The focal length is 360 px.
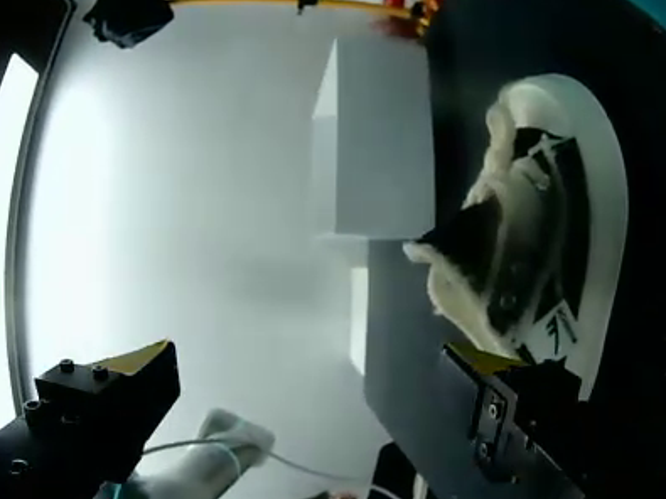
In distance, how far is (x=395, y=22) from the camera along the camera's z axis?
6.170 ft

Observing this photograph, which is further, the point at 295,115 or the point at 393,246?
the point at 295,115

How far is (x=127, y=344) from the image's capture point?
150.8cm

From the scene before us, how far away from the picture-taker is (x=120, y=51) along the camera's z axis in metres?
1.610

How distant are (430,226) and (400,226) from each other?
45 mm

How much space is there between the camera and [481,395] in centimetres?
8.4

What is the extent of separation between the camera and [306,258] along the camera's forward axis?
1670 millimetres

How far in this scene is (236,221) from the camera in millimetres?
1632

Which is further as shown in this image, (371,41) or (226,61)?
(226,61)

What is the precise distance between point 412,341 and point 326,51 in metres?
1.758

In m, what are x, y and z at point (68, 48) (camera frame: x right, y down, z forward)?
(-1.722, -1.293, 1.569)

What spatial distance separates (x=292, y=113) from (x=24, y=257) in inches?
67.54

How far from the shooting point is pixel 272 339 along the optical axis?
5.304 ft

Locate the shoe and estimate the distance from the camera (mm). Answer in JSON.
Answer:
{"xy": [537, 246], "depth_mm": 178}

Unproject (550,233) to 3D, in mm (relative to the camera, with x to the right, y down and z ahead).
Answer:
(124, -7, 177)

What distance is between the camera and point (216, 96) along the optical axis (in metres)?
1.663

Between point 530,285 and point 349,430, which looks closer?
point 530,285

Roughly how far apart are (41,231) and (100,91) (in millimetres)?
865
